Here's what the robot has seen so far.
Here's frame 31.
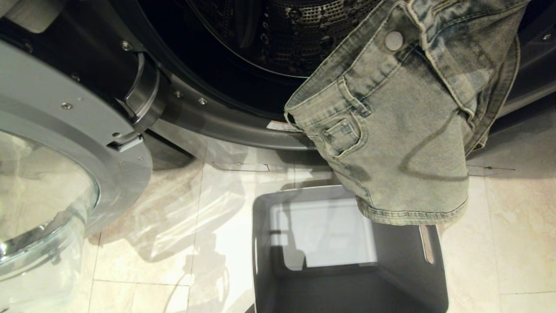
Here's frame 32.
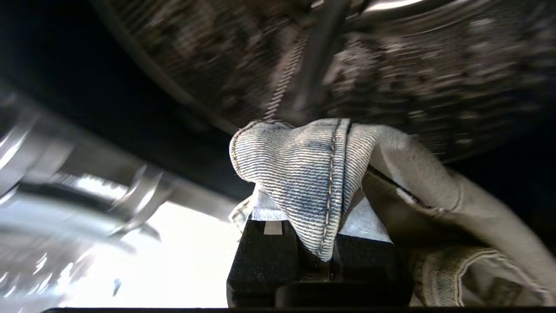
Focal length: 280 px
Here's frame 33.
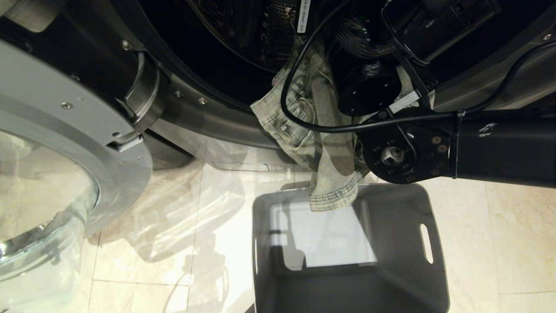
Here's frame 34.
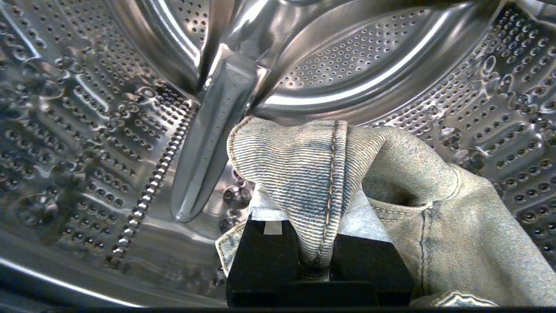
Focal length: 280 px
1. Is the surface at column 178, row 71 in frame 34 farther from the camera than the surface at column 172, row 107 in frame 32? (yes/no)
yes
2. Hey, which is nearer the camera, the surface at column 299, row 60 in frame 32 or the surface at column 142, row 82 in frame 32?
surface at column 142, row 82 in frame 32
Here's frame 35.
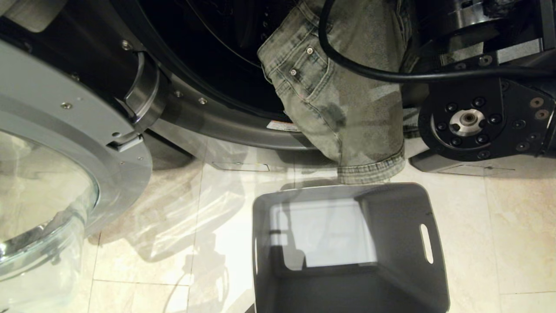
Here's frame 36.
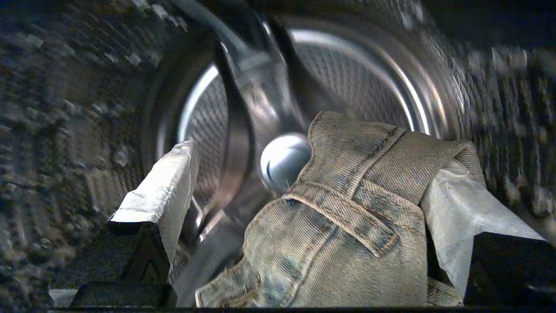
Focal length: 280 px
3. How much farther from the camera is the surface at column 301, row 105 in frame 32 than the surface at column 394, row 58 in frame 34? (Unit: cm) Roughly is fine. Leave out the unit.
8
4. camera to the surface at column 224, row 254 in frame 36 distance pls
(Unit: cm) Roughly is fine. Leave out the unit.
55
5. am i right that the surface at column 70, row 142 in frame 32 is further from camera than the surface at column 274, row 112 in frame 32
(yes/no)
no
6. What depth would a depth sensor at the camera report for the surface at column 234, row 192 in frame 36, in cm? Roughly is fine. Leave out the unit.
60
